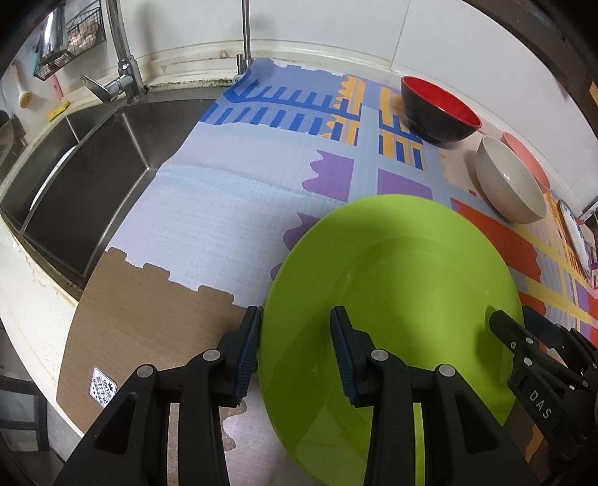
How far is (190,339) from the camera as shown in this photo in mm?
123

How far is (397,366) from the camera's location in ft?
0.23

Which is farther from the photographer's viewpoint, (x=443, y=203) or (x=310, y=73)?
(x=310, y=73)

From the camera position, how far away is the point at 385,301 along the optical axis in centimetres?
13.4

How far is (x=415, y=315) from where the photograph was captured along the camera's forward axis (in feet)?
0.43

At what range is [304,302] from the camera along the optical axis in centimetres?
11.6

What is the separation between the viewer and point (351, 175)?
0.19 metres

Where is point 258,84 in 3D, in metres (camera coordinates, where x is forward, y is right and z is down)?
(0.267, -0.055, -0.250)

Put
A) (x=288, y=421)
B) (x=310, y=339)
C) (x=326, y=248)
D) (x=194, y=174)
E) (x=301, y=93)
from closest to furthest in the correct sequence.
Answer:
1. (x=288, y=421)
2. (x=310, y=339)
3. (x=326, y=248)
4. (x=194, y=174)
5. (x=301, y=93)

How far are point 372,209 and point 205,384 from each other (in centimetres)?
13.8

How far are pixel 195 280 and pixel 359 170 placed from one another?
16.6 centimetres

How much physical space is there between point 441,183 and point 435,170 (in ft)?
0.07

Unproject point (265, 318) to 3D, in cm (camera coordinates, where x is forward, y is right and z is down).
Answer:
(10.6, -1.5, 3.0)

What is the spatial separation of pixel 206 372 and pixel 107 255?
0.510ft

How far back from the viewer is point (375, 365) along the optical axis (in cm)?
7.1

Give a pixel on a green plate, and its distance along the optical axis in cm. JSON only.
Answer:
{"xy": [392, 292], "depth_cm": 13.7}

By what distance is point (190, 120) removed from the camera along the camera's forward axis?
9.56 inches

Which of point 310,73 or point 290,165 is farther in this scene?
point 310,73
